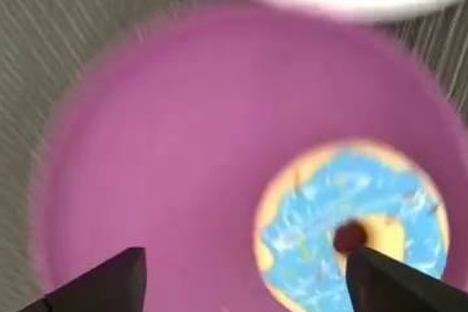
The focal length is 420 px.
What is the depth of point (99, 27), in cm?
20.1
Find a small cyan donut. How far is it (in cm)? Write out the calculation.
Location: (351, 185)
Edge pixels: (267, 286), (427, 177)
Apparent size = √((427 - 267)² + (286 - 177)²) = 194 px
Physical size ≈ 8.1 cm
Distance = focal length × physical size / apparent size = 420 × 8.1 / 194 = 17.5 cm
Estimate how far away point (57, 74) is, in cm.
20.5
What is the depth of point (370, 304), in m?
0.092
